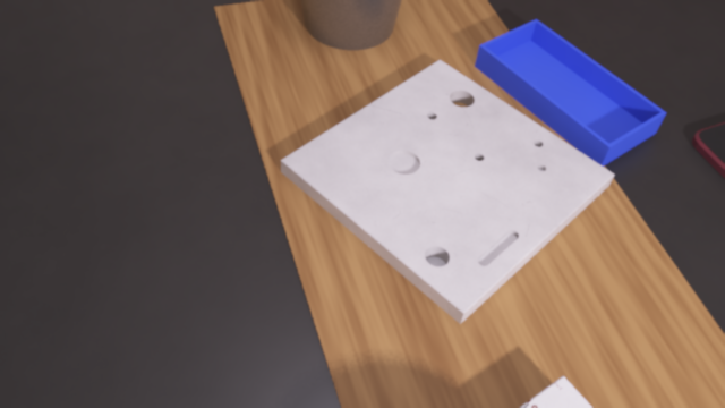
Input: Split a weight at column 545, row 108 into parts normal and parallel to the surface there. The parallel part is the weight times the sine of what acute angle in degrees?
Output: 90
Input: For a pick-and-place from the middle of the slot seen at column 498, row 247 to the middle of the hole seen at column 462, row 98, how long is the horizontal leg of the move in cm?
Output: 12.5
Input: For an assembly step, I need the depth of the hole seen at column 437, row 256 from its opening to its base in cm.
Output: 1.0
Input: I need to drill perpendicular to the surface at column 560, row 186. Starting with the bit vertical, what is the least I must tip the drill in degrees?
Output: 0
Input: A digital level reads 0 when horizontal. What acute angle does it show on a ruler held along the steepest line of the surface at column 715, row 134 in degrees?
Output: 0
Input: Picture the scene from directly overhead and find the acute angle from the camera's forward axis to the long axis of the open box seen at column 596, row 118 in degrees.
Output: 42
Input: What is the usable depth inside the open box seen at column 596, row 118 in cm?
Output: 1.7
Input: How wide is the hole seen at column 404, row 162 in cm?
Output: 2.0
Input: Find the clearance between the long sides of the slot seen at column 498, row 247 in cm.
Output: 0.7
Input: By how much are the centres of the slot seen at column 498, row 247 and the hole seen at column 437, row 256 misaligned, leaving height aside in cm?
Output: 3.6
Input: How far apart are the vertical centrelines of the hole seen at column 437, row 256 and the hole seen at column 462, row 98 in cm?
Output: 13.5
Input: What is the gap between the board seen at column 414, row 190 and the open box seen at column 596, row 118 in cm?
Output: 0.9
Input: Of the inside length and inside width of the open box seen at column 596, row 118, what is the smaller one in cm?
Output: 5.4
